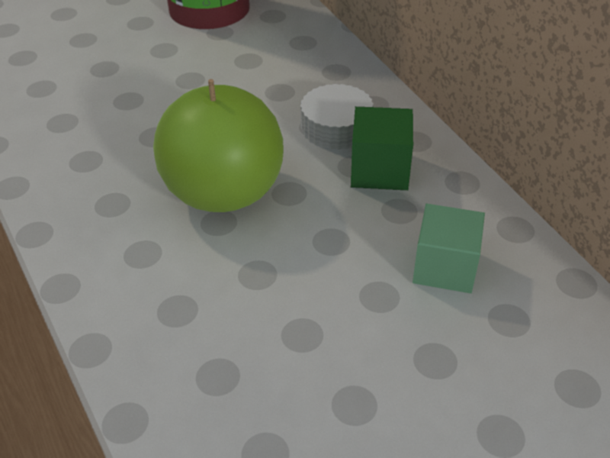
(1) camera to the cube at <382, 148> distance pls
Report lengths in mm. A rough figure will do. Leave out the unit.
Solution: 358
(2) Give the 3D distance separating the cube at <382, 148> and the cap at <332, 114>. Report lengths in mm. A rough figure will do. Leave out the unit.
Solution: 50
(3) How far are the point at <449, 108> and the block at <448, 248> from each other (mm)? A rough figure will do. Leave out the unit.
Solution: 121
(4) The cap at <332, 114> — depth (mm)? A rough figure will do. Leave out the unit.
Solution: 396
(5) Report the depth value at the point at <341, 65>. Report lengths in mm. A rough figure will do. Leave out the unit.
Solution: 457
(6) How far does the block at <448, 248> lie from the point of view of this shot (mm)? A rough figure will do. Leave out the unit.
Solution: 311
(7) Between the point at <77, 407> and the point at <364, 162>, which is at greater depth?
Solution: point at <77, 407>
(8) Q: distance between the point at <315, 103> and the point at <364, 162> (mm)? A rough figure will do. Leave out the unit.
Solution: 57
